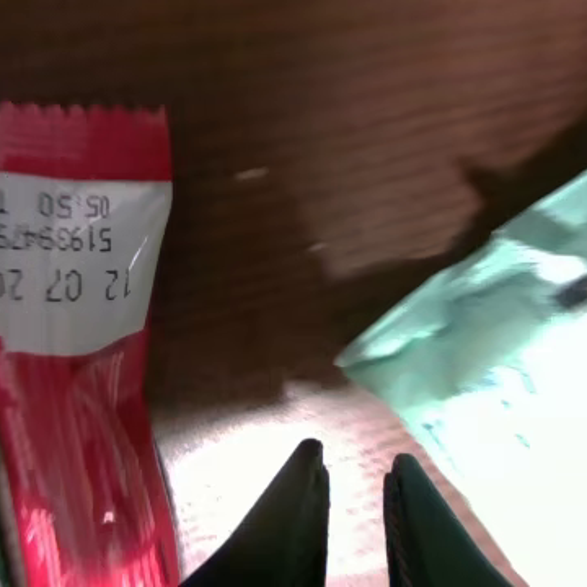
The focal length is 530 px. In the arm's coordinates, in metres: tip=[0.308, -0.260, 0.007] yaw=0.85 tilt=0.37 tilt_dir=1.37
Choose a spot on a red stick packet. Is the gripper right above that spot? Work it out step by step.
Red stick packet: at (48, 176)
Going straight down, the gripper lands at: (321, 434)
Gap right in the picture ≈ -0.042 m
Gap up in the picture ≈ 0.054 m
Picture right, in the arm's axes = (cos(yaw), sin(yaw)) = (cos(0.85), sin(0.85)) = (0.660, 0.751)
Picture up, in the arm's axes = (-sin(yaw), cos(yaw)) = (-0.751, 0.660)
Move = gap right * picture right + gap up * picture up = -0.042 * (0.660, 0.751) + 0.054 * (-0.751, 0.660) = (-0.068, 0.004) m
New position = tip + move = (0.308, -0.260) + (-0.068, 0.004) = (0.240, -0.256) m
Distance to move = sqrt((-0.068)^2 + 0.004^2) = 0.068 m
Lined up (within 0.02 m)? 0.068 >= 0.02, so no
